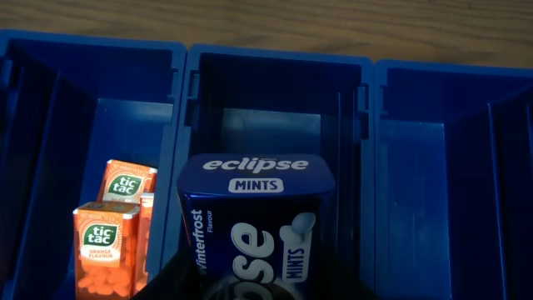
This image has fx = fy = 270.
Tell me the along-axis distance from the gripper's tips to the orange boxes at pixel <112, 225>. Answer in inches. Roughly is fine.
2 inches

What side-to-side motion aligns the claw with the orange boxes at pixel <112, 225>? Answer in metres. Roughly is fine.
0.10 metres left

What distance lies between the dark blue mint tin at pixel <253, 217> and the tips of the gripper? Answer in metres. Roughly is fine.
0.04 metres

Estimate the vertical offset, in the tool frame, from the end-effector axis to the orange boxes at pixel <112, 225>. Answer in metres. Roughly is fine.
0.05 metres down

